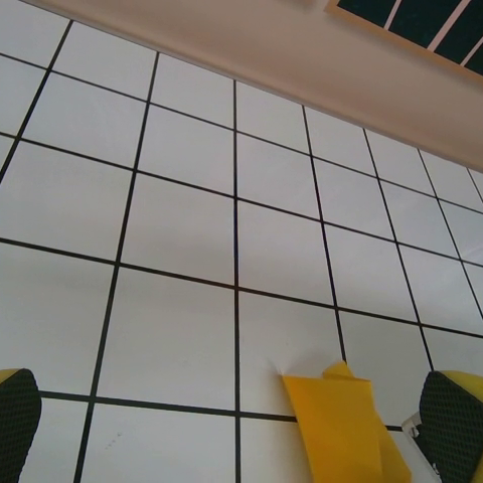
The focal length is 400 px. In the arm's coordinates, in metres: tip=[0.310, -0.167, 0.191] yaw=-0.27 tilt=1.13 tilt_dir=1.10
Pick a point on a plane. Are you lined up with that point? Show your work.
Plane: at (337, 413)
Spot straight below the gripper: (103, 472)
Offset right in the picture ≈ 0.154 m
Offset up in the picture ≈ 0.042 m
Picture right, in the arm's axes = (cos(yaw), sin(yaw)) = (cos(-0.27), sin(-0.27)) = (0.964, -0.267)
Picture up, in the arm's axes = (-sin(yaw), cos(yaw)) = (0.267, 0.964)
Move = offset right × picture right + offset up × picture up = 0.154 × (0.964, -0.267) + 0.042 × (0.267, 0.964) = (0.160, -0.001) m
Target = tip + move = (0.310, -0.167) + (0.160, -0.001) = (0.470, -0.168) m
Length of the move = √(0.160² + (-0.001)²) = 0.160 m
Lined up (within 0.02 m)? 0.160 ≥ 0.02, so no
